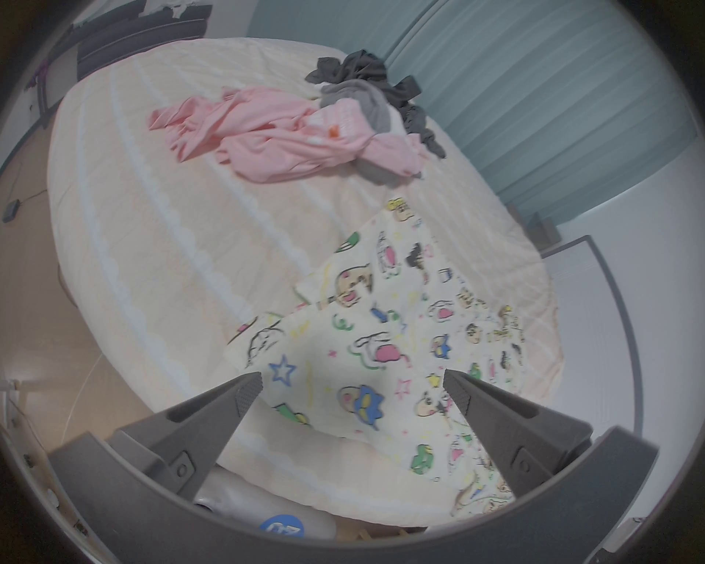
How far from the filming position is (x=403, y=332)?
0.697ft

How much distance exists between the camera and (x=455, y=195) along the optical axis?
49.0 centimetres

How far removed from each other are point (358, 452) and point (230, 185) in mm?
320

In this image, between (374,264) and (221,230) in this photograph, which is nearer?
(221,230)

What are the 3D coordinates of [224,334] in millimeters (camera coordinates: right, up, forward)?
(-107, -44, 138)

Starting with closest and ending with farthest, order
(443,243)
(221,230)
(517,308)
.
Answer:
(221,230) < (443,243) < (517,308)

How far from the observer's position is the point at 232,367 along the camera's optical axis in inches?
5.24

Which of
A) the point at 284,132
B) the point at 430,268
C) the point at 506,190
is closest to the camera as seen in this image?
the point at 284,132

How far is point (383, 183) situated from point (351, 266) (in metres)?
0.196

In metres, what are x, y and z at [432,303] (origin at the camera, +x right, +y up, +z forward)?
(0.119, -0.032, 0.266)

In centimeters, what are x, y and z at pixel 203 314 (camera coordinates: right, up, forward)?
(-12.4, -2.7, 13.4)

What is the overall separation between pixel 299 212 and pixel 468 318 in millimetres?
322

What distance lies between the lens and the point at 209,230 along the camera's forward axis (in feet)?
0.507

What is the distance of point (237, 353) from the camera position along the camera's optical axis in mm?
138

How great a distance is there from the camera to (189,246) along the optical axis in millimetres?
141

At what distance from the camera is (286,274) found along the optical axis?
182 mm

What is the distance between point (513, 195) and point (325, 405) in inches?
69.57

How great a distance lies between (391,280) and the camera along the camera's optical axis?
23.1cm

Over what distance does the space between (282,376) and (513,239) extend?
90.9 centimetres

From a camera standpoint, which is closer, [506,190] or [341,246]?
[341,246]

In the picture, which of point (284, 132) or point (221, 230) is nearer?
point (221, 230)

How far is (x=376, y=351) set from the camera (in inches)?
7.44

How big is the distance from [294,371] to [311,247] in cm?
12.8
